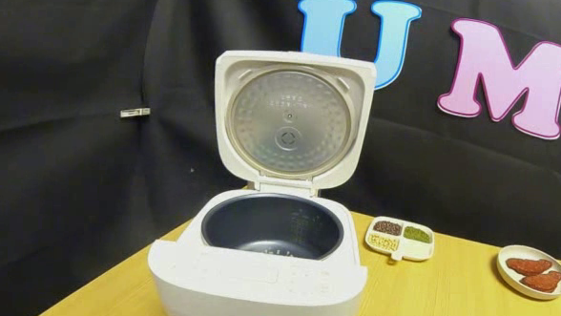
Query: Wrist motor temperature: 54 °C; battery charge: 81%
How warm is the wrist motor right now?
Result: 54 °C
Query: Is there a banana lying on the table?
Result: No, there is no banana on the table.
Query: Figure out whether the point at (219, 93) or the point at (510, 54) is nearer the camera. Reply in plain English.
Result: The point at (219, 93) is the nearer one.
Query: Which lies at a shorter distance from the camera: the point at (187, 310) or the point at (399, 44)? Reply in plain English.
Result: The nearer one is the point at (187, 310).
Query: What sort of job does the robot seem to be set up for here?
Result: Cooking or preparing food
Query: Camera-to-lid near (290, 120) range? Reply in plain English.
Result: Approximately 469 millimetres.
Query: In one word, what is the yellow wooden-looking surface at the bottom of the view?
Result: Table
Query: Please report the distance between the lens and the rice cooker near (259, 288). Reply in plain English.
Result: The depth is 243 millimetres.
